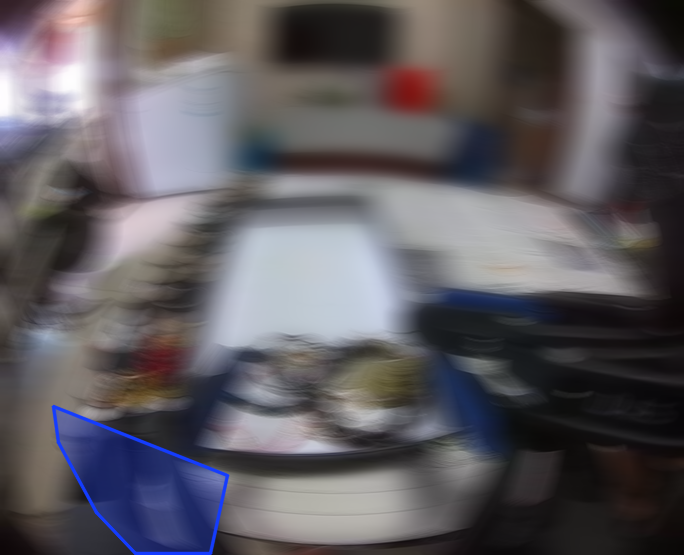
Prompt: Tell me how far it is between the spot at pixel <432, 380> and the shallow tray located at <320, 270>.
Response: 16.2 centimetres.

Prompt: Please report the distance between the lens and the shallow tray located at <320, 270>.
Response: 27.7 centimetres.

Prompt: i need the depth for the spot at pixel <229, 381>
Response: 9.1 centimetres.

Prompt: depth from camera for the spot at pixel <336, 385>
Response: 18.2 centimetres.

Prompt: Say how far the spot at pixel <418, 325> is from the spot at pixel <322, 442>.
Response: 11.0 centimetres.

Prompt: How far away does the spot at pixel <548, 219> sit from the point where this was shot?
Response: 44.4 centimetres.

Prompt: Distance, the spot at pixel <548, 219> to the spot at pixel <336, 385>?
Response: 58.2 centimetres.

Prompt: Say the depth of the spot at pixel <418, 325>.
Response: 10.1 centimetres.

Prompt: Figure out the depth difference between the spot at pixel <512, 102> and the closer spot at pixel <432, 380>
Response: 199.2 centimetres.

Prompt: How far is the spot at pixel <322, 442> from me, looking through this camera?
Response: 14.9 centimetres.

